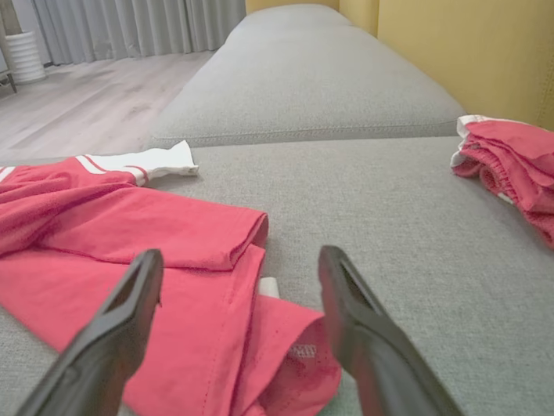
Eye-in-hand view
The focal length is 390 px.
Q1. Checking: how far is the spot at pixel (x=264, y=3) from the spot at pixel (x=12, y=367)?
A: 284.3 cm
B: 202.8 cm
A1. A

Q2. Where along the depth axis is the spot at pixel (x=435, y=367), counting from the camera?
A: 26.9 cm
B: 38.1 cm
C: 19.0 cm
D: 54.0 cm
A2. C

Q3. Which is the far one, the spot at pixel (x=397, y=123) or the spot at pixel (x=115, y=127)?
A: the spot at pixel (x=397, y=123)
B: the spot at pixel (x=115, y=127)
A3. B

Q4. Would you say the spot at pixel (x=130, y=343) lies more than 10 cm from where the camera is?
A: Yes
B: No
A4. B

